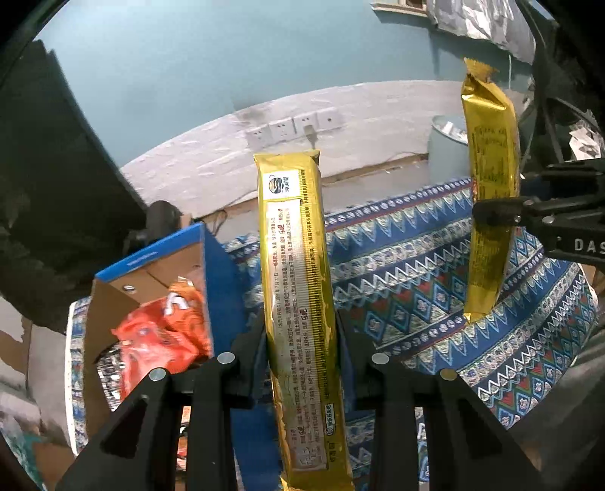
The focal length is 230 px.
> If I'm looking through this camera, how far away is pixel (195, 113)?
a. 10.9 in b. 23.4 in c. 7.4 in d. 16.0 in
b
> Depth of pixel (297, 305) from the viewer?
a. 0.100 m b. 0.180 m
a
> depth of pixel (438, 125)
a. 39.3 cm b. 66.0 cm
b
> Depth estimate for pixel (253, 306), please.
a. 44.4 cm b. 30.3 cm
b
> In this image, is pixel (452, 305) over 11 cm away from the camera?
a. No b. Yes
b
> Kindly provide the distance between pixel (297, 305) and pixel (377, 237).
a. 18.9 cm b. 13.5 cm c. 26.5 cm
c
